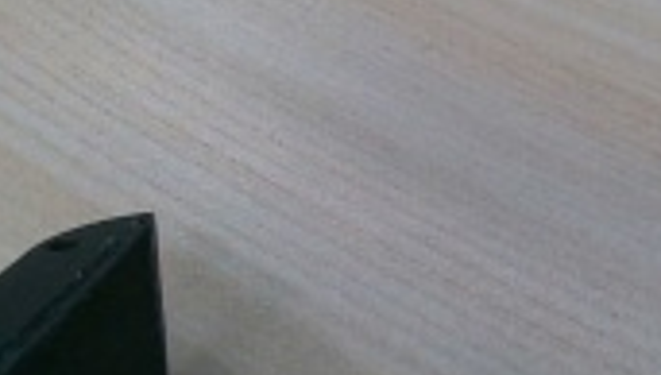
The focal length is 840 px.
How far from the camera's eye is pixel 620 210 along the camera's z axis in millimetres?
107

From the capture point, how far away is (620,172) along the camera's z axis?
110 mm

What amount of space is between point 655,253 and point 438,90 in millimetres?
38

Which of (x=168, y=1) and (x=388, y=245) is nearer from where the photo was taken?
(x=388, y=245)

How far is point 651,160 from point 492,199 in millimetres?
23

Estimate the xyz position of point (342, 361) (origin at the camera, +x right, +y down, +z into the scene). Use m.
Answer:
(0.002, 0.021, 0.102)

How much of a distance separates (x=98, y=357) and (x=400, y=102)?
0.194ft

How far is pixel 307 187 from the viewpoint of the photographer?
11.4 cm

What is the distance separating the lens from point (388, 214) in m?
0.11

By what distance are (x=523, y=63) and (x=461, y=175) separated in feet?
0.07

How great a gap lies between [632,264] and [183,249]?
5.8 cm

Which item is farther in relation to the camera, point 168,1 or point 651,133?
point 168,1

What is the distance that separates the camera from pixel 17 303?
0.07 metres

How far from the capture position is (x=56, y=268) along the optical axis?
7.8 cm

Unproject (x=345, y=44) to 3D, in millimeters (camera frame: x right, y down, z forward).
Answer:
(3, -21, 125)

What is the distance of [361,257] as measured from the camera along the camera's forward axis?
109 mm

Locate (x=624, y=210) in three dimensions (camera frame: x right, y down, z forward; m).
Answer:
(0.039, 0.003, 0.107)

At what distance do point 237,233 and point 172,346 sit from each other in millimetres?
16

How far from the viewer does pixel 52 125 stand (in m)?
0.12

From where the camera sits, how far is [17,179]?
12.0 centimetres
